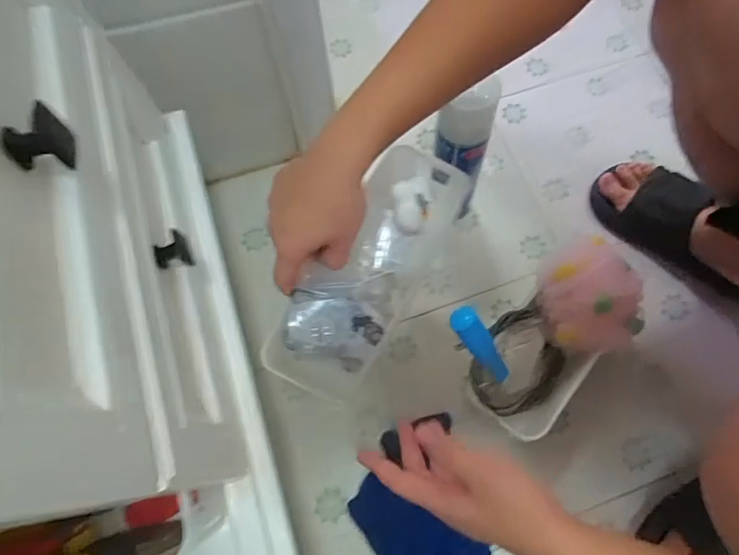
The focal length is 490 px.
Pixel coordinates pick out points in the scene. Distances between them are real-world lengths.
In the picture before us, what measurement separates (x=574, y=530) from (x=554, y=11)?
37.5cm

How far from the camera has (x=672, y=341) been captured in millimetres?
617

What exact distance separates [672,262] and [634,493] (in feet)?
1.00

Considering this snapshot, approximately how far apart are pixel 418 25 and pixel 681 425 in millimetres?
547

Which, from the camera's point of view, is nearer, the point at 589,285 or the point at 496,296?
the point at 589,285

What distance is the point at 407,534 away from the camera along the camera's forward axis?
56.6 centimetres

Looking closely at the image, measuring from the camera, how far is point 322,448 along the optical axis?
0.61 metres

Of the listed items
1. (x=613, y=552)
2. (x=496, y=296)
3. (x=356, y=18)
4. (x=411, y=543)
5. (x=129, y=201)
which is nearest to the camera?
(x=613, y=552)

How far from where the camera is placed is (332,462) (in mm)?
608

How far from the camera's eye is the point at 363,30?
84.2cm

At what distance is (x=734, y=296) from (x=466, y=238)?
358 mm

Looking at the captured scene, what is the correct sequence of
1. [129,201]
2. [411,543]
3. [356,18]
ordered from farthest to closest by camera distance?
[356,18] > [411,543] > [129,201]

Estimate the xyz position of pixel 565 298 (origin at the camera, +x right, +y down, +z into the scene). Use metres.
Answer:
(0.213, 0.023, 0.515)

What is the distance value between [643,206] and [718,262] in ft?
0.40

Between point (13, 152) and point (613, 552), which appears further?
point (613, 552)

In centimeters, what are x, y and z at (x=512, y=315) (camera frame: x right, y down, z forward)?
(16.2, 4.2, 54.0)

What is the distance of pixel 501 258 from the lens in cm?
68.6

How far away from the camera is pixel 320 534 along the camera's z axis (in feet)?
1.92

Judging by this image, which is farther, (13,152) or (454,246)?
(454,246)

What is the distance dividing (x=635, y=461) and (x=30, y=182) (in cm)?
65.1

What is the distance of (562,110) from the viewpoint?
75.9 cm

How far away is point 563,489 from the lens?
587 mm

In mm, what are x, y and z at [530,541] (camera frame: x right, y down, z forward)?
(117, 190, 346)
